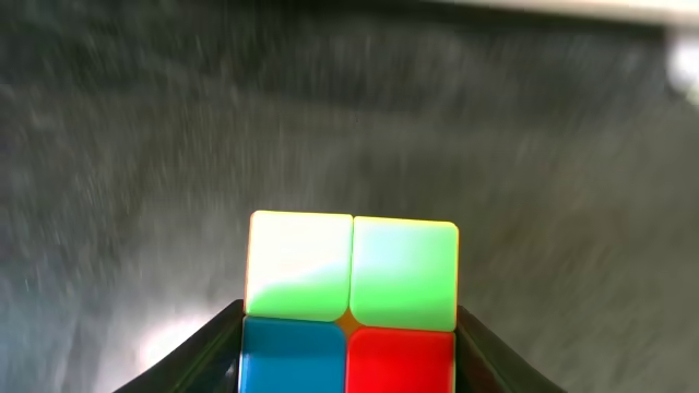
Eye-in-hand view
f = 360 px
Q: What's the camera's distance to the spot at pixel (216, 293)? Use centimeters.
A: 21.5 cm.
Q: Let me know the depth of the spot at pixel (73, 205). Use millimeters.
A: 220 mm.
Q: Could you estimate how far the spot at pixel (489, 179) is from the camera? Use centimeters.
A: 23.9 cm.
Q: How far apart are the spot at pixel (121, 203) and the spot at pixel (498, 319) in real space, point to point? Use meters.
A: 0.245 m.
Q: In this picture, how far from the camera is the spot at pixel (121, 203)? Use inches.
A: 8.8 in.
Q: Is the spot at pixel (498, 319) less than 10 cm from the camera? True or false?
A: False.
